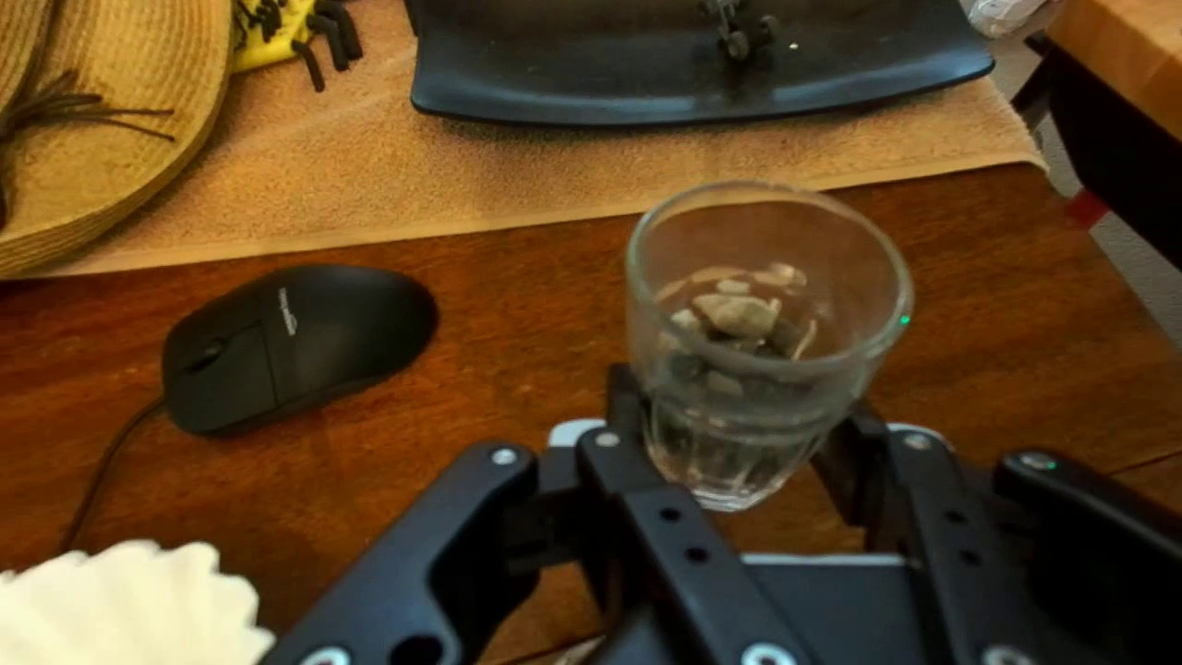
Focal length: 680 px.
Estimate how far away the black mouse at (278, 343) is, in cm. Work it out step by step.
Real span ≈ 10.6 cm
Edges: (164, 383), (428, 293)
Span in the image = √((428 − 164)² + (383 − 293)²) = 279 px
Distance = focal length × real span / span in the image = 680 × 10.6 / 279 = 25.8 cm
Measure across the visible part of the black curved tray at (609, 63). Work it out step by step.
Real span ≈ 26.0 cm
Edges: (416, 63), (993, 63)
Span in the image = 993 − 416 = 577 px
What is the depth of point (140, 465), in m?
0.266
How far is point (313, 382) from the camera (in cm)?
25.5
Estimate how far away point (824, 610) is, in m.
0.087
